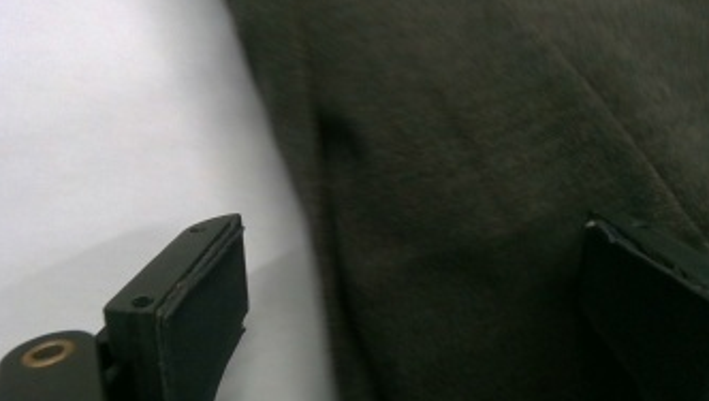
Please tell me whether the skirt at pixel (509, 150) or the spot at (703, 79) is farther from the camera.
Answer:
the spot at (703, 79)
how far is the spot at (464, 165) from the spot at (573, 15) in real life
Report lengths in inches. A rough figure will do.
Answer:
4 in
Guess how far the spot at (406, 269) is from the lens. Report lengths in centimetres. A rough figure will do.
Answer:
11 cm
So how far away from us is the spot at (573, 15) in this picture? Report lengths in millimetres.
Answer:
172 mm
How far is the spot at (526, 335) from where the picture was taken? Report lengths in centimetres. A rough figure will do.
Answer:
10 cm
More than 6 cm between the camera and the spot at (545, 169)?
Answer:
yes
